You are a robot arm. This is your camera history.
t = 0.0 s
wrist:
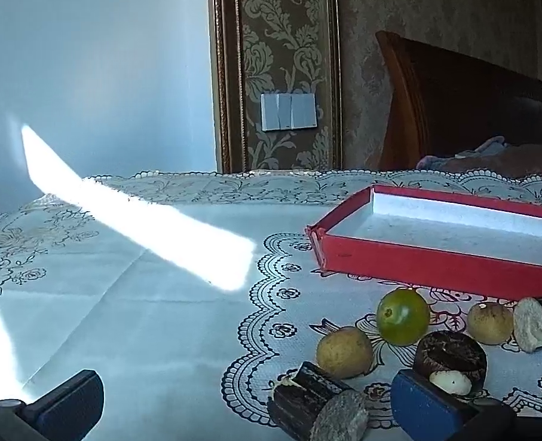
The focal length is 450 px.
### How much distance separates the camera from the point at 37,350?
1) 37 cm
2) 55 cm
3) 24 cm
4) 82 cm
3) 24 cm

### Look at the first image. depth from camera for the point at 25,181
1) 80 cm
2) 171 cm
1) 80 cm

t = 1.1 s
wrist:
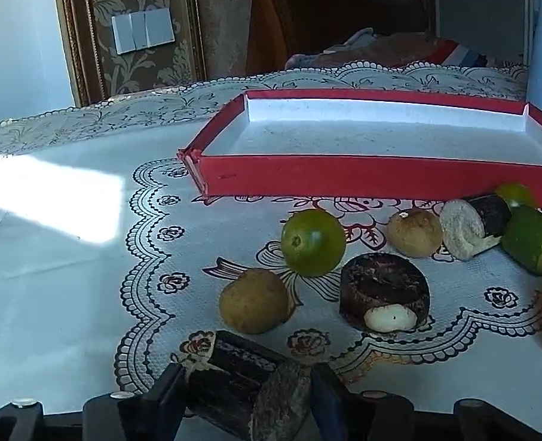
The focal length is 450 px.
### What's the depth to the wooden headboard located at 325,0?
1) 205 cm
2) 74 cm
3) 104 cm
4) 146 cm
4) 146 cm

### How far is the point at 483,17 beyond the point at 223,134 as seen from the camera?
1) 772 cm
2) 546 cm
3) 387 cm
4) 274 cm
4) 274 cm

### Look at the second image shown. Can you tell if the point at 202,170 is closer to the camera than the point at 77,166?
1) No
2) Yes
2) Yes

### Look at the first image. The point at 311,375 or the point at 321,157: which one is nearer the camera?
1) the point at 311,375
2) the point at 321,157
1) the point at 311,375

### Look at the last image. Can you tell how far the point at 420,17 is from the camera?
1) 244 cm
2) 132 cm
1) 244 cm

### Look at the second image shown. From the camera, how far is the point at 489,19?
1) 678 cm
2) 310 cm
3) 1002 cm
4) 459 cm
2) 310 cm

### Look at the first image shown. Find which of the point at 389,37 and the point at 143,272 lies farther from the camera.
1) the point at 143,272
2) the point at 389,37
2) the point at 389,37

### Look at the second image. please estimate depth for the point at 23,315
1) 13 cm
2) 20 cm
2) 20 cm

